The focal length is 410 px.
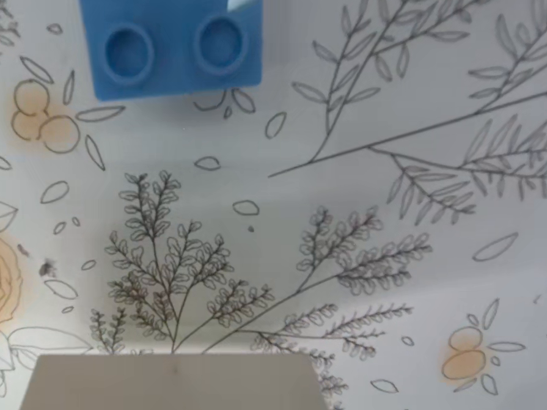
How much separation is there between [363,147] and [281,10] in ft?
0.118

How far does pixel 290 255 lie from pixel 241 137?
34mm

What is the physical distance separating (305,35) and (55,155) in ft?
0.206

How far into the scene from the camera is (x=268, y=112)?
101 mm

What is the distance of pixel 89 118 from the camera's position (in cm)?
9.1

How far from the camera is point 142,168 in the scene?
0.098 m

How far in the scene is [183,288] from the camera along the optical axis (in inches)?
4.45

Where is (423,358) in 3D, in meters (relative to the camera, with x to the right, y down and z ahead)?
(0.044, 0.045, 0.140)

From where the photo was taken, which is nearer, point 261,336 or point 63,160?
point 63,160

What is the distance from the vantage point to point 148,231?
105 millimetres

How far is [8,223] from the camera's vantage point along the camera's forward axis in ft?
0.311

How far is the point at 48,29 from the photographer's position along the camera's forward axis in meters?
0.082

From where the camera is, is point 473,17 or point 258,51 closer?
point 258,51

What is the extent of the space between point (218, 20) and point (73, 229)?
0.062 metres

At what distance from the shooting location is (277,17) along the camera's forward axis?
9.3 cm

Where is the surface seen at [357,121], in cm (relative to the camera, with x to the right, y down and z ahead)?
(1.8, -1.8, 10.6)

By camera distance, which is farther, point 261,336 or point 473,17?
point 261,336
